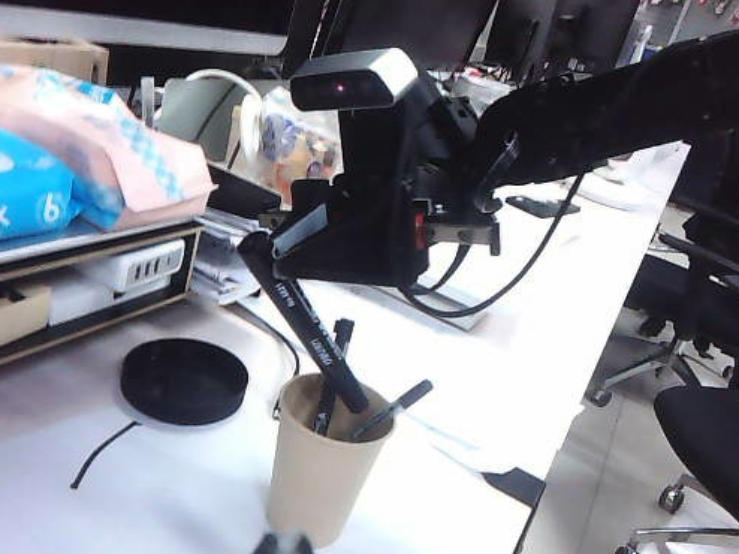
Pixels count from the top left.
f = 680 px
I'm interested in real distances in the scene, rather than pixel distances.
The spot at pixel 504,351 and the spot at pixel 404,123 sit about 44.6 centimetres from each other.
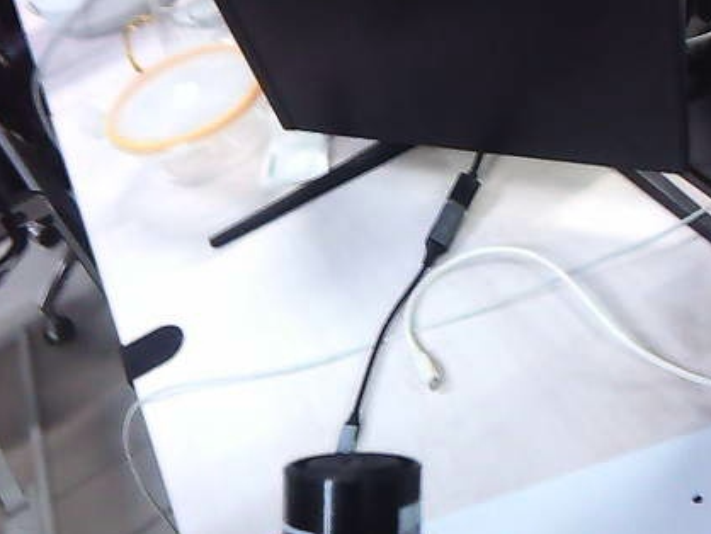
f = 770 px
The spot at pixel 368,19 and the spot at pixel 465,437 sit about 29.8 centimetres from each other.
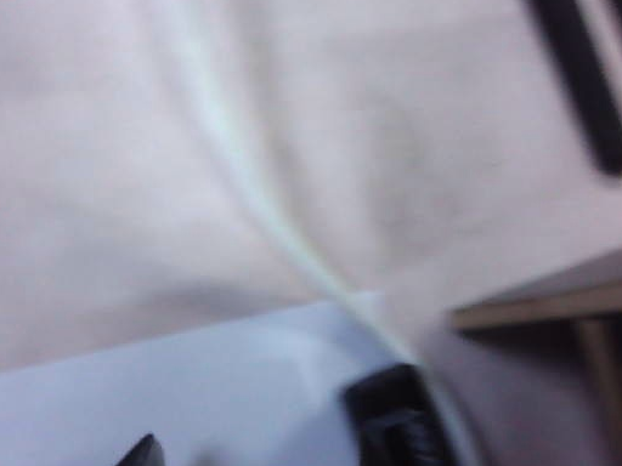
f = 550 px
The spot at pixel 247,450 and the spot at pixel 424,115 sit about 9.7 centimetres from each other.
